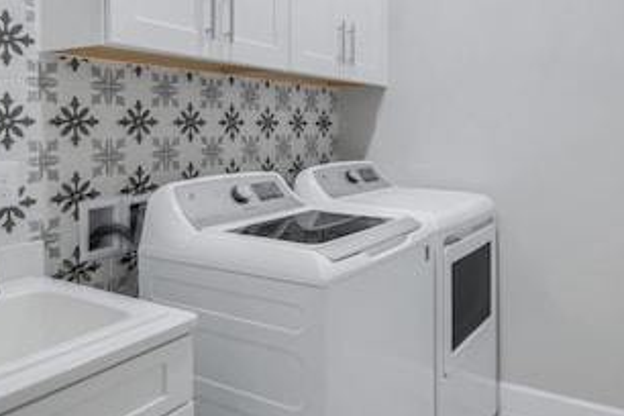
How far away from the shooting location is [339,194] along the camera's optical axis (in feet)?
7.33

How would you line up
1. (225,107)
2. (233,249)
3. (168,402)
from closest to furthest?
(168,402)
(233,249)
(225,107)

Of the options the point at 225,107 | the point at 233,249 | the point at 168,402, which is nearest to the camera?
the point at 168,402

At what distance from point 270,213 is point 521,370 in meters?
1.33

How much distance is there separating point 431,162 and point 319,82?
0.63m

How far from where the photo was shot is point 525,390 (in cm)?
239

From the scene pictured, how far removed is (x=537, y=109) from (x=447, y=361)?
1077 mm

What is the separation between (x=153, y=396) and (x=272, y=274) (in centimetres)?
37

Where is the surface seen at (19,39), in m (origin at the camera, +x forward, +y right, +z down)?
(1.47, -0.75, -0.44)

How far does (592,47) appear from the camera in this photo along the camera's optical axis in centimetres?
205

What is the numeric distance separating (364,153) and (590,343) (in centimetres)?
129

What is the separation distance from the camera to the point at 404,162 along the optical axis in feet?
8.49

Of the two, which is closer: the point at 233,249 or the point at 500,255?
the point at 233,249

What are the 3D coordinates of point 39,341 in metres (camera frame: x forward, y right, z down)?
(1.40, -0.62, 0.29)

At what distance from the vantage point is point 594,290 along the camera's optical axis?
2.18 m

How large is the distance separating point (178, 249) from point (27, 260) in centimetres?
38

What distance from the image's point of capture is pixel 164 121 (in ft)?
6.16

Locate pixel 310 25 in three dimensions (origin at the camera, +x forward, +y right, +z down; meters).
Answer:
(2.03, 0.00, -0.69)

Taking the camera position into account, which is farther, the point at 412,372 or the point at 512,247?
the point at 512,247

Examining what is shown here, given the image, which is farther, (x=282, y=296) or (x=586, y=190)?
(x=586, y=190)

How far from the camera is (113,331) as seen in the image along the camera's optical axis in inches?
43.3

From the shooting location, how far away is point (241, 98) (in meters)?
2.19

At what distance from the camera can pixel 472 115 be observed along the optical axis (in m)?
2.37
